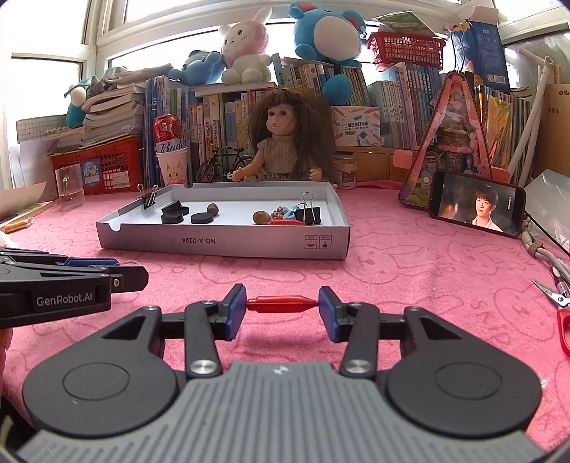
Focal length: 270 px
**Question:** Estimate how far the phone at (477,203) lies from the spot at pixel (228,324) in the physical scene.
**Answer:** approx. 40.7cm

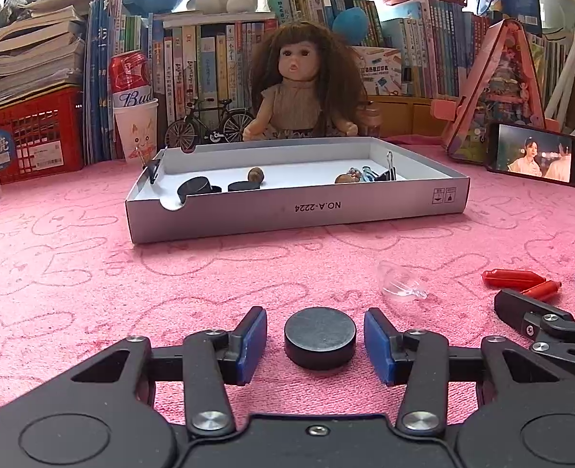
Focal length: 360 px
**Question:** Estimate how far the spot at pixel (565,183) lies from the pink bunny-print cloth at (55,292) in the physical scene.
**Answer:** approx. 63.0cm

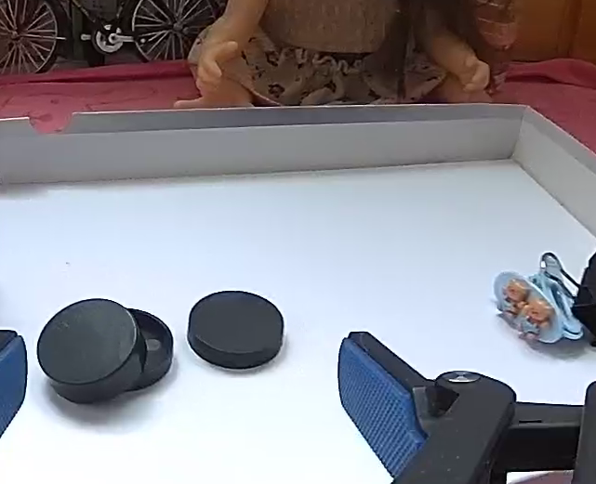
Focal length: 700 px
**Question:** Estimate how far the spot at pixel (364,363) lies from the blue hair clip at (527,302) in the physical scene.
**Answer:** approx. 15.5cm

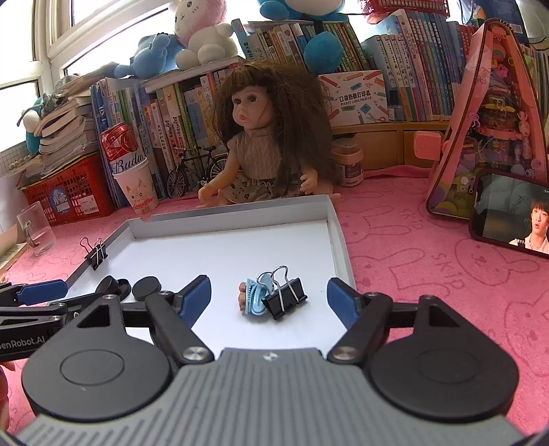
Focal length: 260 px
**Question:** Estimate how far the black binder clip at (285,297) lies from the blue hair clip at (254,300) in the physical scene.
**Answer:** approx. 2.6cm

